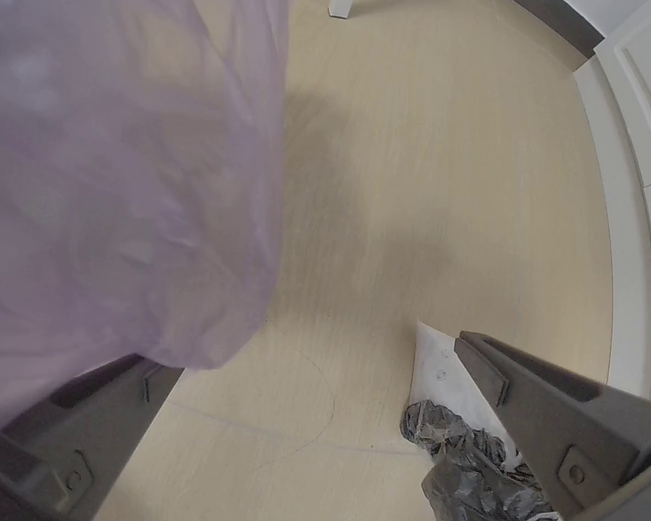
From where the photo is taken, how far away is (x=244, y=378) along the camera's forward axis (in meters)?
0.225

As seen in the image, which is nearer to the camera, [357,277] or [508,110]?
[357,277]

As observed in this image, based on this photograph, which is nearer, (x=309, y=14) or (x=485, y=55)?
(x=309, y=14)

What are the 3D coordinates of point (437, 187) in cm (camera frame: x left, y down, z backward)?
(-12.6, -7.8, -30.0)

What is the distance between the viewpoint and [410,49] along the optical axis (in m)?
0.333

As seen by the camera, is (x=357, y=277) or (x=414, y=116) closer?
(x=357, y=277)

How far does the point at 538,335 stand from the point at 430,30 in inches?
18.86

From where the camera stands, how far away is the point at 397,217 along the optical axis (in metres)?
0.280

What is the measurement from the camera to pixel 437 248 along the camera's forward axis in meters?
0.287

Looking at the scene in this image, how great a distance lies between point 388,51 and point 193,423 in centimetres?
47.3

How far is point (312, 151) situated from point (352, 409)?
9.47 inches

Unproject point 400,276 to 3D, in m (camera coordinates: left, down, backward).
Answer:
(-0.071, 0.016, -0.271)

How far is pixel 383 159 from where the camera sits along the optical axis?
28.7cm

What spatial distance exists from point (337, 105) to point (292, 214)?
139 mm

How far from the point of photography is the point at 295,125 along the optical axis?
268mm

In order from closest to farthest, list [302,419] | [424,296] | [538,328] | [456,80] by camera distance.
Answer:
[302,419] → [424,296] → [538,328] → [456,80]

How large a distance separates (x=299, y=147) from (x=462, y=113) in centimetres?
24.3

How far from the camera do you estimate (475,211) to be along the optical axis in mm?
308

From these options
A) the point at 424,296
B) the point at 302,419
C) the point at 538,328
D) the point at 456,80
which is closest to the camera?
the point at 302,419

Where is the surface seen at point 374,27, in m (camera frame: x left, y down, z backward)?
(-0.075, -0.332, -0.324)

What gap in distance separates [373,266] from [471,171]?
18.3 cm

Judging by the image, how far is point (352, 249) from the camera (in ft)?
0.865

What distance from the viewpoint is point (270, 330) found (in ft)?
0.772
